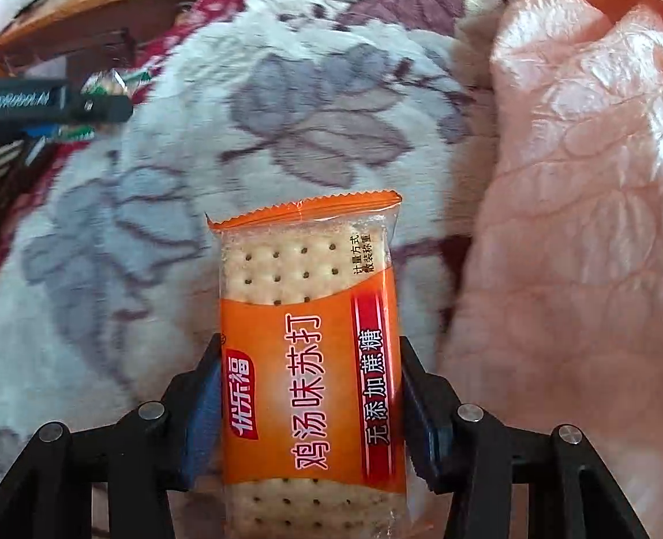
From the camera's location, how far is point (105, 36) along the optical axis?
20.73 inches

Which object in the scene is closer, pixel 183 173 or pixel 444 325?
pixel 444 325

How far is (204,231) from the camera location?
0.568 ft

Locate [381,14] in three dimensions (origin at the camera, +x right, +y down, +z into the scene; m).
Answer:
(0.049, -0.230, 0.260)

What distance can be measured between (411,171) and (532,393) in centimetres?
12.8

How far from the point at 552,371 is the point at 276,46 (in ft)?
0.884

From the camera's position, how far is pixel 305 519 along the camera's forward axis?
3.39 inches

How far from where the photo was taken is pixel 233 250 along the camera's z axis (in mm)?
113

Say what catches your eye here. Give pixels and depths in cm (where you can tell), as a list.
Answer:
- blanket (198, 143): 19.8 cm
- orange soda cracker packet (314, 374): 9.8 cm
- peach quilted cloth (614, 207)

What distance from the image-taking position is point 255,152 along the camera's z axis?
0.628ft

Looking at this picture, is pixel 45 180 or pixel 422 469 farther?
pixel 45 180

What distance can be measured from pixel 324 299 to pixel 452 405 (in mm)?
48

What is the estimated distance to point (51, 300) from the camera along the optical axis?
0.528 ft

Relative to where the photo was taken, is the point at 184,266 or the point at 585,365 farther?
the point at 184,266

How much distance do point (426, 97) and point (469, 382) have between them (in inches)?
7.02

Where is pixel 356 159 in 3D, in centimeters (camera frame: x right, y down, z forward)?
(1.4, -6.0, 18.9)

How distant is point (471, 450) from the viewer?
67 millimetres

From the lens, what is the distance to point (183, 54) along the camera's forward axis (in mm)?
250
